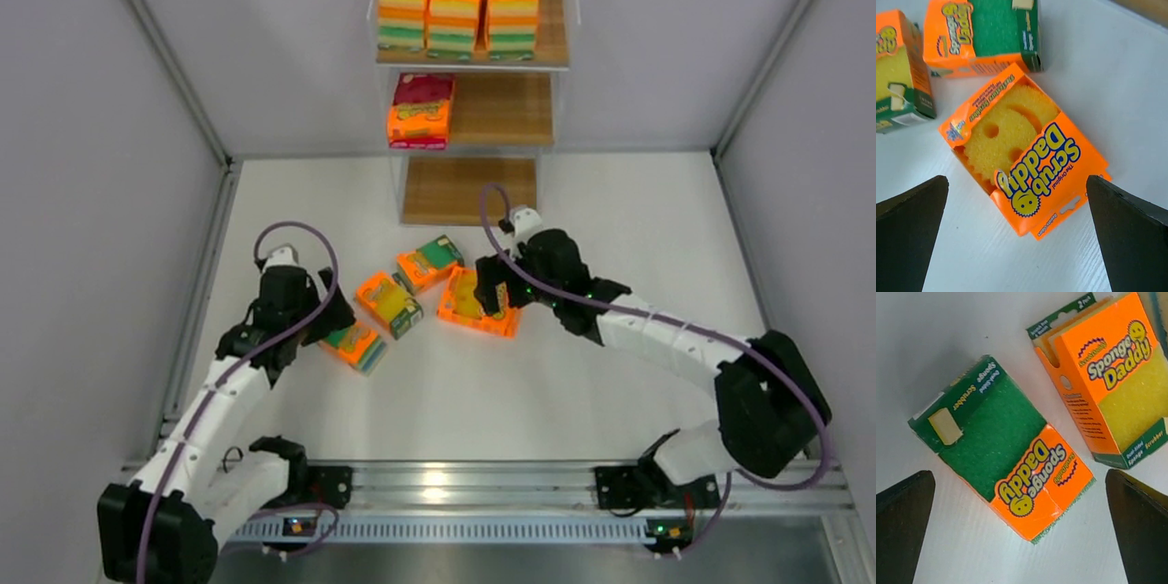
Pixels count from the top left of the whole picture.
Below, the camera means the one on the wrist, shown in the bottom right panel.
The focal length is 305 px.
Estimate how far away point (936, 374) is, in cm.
23.2
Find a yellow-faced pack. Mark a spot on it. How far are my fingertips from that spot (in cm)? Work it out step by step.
Where the fingertips would meet: pixel (1018, 478), depth ≈ 14.9 cm
Yellow-faced pack: pixel (1126, 380), depth ≈ 22.3 cm
Forward = object depth − fingertip depth = 22.3 − 14.9 = 7.4 cm
Right of the fingertips ≈ 7.9 cm
Down from the fingertips ≈ -6.2 cm
Straight-line distance = √(forward² + right² + down²) = √(7.4² + 7.9² + (-6.2)²) = 12.5 cm
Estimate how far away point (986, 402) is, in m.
0.20
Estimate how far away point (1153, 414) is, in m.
0.24
